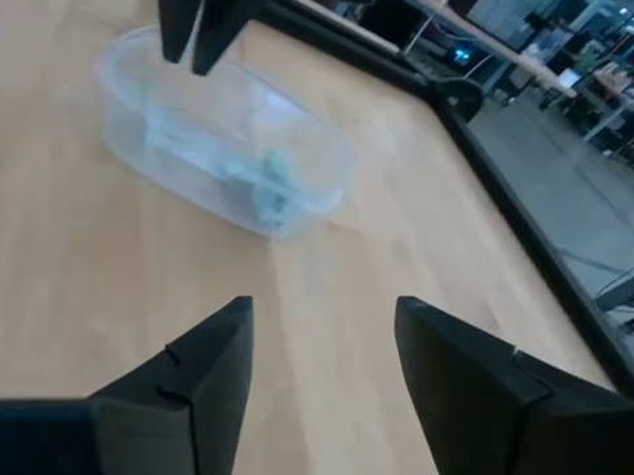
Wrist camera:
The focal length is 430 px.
The z-distance from the camera to pixel (458, 325) is 9cm.
The distance of pixel (597, 41) from pixel (559, 264) is about 498cm.
Along the camera's viewing axis, pixel (597, 41) is 431cm out.
Comparing pixel (630, 313) and pixel (559, 264), the smaller distance from the camera belongs to pixel (559, 264).
Between pixel (375, 277) and pixel (495, 29), the object deeper in the scene is pixel (495, 29).
The 3D distance between pixel (375, 277) and pixel (369, 99) comes to 29cm.
Taking depth into account, pixel (458, 325) and pixel (630, 313) are 300cm apart.
